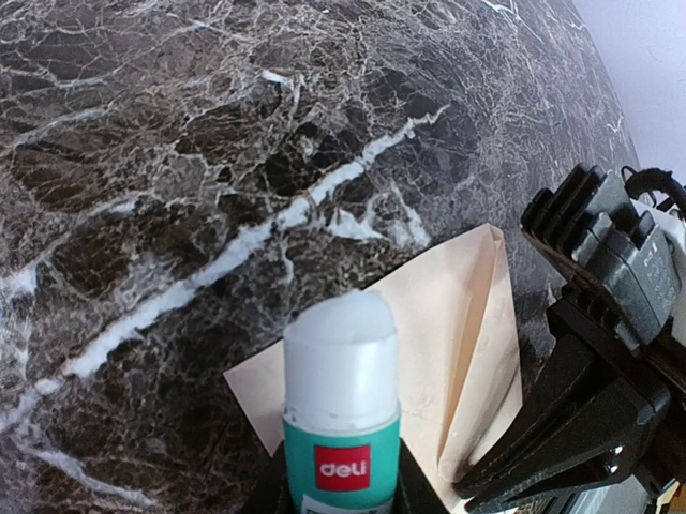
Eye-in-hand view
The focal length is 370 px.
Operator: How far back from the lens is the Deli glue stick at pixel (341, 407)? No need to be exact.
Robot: 6 centimeters
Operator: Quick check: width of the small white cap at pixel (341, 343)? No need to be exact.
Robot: 2 centimeters
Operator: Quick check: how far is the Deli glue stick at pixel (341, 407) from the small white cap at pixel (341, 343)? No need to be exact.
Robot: 1 centimeter
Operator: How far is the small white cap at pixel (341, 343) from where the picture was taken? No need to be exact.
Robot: 6 centimeters
